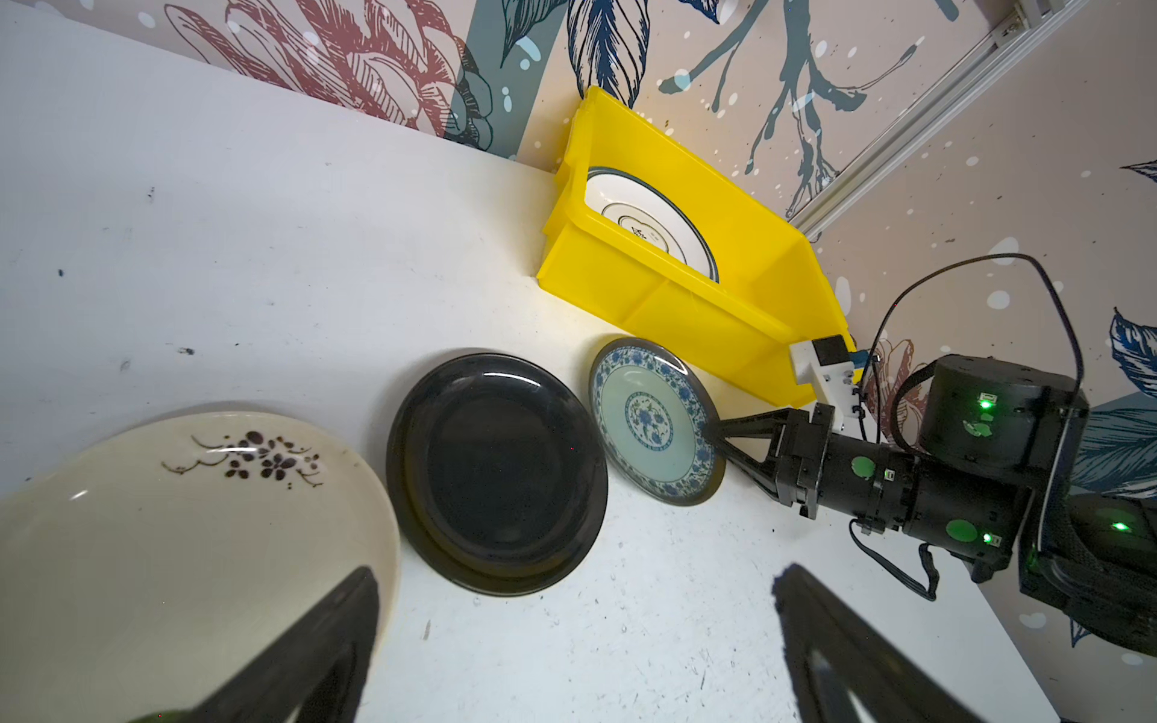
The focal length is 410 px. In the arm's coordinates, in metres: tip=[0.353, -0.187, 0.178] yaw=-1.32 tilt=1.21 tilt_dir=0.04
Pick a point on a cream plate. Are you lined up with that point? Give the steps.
Cream plate: at (175, 545)
Going straight down, the gripper lands at: (410, 656)
Gap right in the picture ~ -0.112 m
Gap up in the picture ~ 0.035 m
Picture right, in the arm's axes = (cos(yaw), sin(yaw)) = (cos(-1.32), sin(-1.32)) = (0.248, -0.969)
Picture up, in the arm's axes = (-sin(yaw), cos(yaw)) = (0.969, 0.248)
Move = gap right * picture right + gap up * picture up = -0.112 * (0.248, -0.969) + 0.035 * (0.969, 0.248) = (0.006, 0.117) m
Target = tip + move = (0.353, -0.187) + (0.006, 0.117) = (0.359, -0.070) m
Length of the move = sqrt(0.006**2 + 0.117**2) = 0.117 m
Lined up (within 0.02 m)? 0.117 >= 0.02, so no
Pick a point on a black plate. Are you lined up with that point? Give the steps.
Black plate: at (498, 473)
Going straight down, the gripper lands at: (410, 656)
Gap right in the picture ~ 0.034 m
Gap up in the picture ~ 0.096 m
Picture right, in the arm's axes = (cos(yaw), sin(yaw)) = (cos(-1.32), sin(-1.32)) = (0.248, -0.969)
Picture up, in the arm's axes = (-sin(yaw), cos(yaw)) = (0.969, 0.248)
Move = gap right * picture right + gap up * picture up = 0.034 * (0.248, -0.969) + 0.096 * (0.969, 0.248) = (0.101, -0.009) m
Target = tip + move = (0.353, -0.187) + (0.101, -0.009) = (0.454, -0.196) m
Length of the move = sqrt(0.101**2 + (-0.009)**2) = 0.101 m
Lined up (within 0.02 m)? 0.101 >= 0.02, so no
